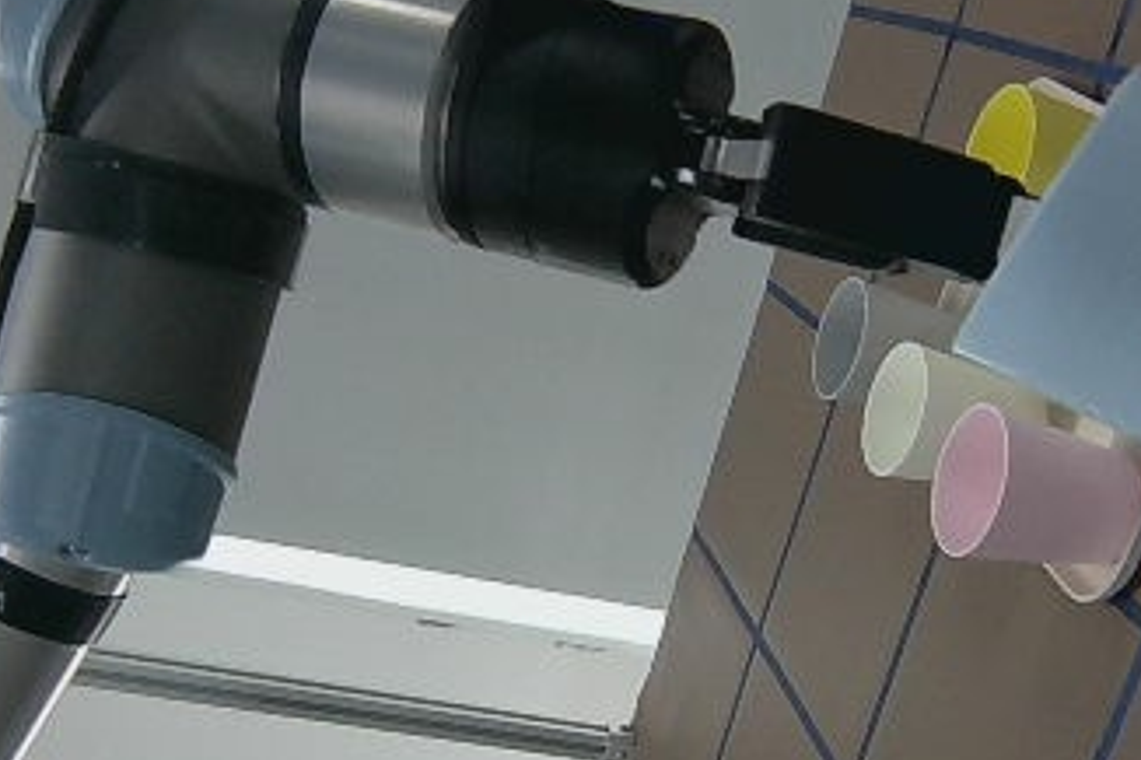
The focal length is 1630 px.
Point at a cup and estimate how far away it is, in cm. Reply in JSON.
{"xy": [1023, 488], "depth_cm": 76.3}
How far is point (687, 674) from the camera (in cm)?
143.5
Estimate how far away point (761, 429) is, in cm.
136.9
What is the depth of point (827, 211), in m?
0.365
